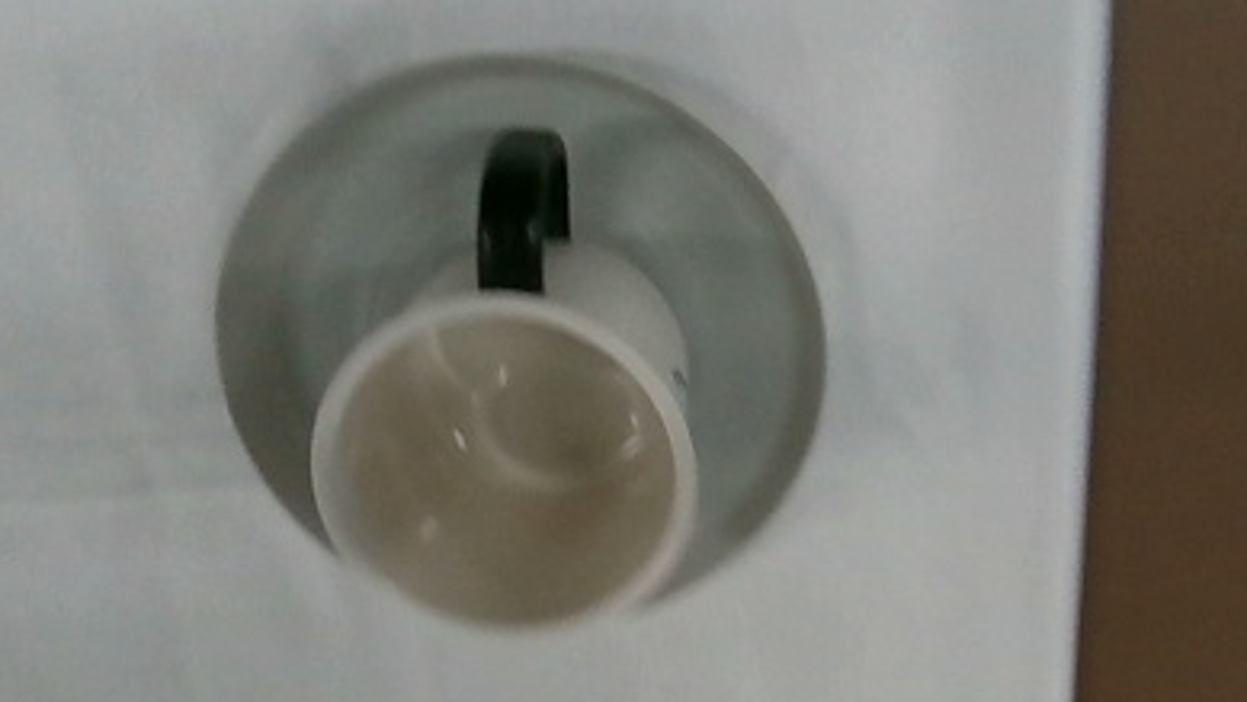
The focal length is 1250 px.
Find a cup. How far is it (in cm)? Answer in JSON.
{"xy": [504, 463], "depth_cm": 40.5}
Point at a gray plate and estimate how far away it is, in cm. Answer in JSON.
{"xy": [367, 206], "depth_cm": 36.7}
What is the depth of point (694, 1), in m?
0.359
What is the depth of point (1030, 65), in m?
0.368
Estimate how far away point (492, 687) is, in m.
0.440
